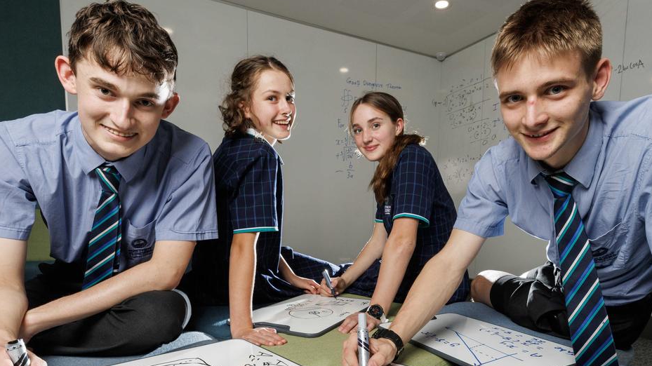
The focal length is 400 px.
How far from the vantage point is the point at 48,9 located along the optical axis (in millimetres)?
2646

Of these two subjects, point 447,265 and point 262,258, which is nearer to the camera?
point 447,265

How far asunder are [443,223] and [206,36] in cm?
230

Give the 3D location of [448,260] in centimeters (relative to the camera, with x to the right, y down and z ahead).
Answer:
(30, 19, 94)

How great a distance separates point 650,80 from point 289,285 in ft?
7.77

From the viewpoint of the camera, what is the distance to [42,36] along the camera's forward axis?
2.64m

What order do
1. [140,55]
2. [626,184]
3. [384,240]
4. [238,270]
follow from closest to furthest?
[626,184] → [140,55] → [238,270] → [384,240]

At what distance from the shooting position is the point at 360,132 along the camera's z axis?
178 cm

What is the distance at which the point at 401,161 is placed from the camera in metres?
1.45

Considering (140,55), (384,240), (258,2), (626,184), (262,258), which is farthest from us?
(258,2)

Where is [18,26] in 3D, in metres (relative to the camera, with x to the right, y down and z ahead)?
(-1.81, -0.92, 2.60)

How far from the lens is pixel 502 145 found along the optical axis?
1.01 m

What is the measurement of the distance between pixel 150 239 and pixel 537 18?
106 cm

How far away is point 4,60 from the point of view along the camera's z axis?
2.57m

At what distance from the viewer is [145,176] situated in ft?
3.54

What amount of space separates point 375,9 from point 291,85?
188 cm

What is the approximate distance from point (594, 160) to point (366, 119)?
1.03 meters

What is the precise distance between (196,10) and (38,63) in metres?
1.03

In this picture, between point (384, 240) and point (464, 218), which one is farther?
point (384, 240)

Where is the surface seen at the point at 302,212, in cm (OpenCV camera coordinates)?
(-19, 25, 336)

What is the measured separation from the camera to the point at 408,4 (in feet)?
9.85

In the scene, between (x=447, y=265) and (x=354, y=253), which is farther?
(x=354, y=253)

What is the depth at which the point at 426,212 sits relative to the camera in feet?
4.37
